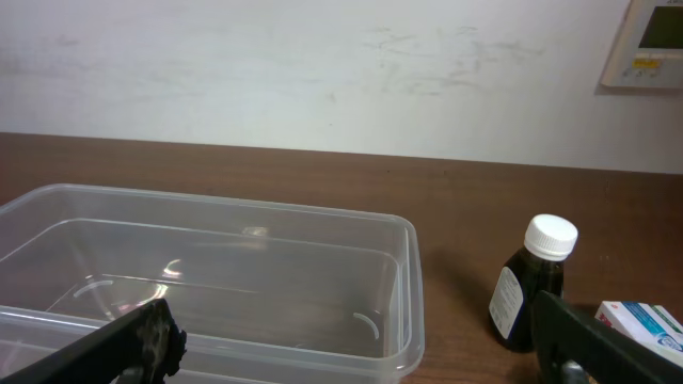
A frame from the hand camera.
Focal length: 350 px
gripper to the white cap @ <551, 236>: go left or go right?
right
gripper to the dark bottle @ <531, 273>: go left or go right?
right
gripper to the box @ <641, 320>: go left or go right?
right
gripper to the container @ <288, 281>: go left or go right?
left
How far does the arm still need to advance before the fingertips are even with the container @ <288, 281> (inches)?
7.0 in
Give me the depth of the dark bottle @ <531, 273>. (in inches)
9.8 in
